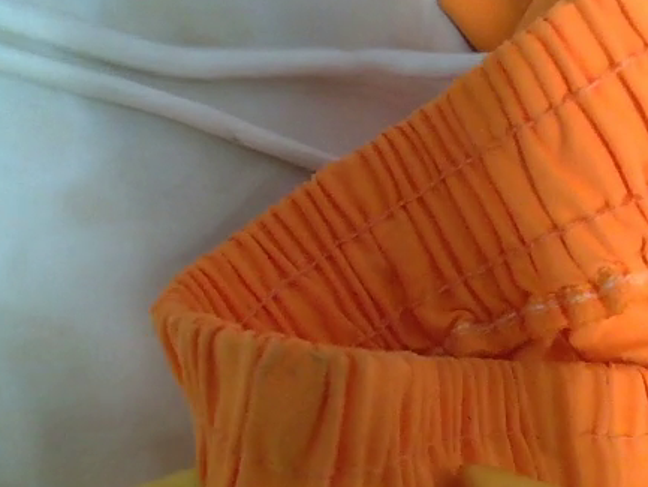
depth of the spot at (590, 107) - 3.4 inches
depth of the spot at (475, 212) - 3.7 inches
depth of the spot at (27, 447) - 3.9 inches
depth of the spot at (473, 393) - 3.5 inches
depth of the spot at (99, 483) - 4.1 inches
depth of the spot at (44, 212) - 4.0 inches
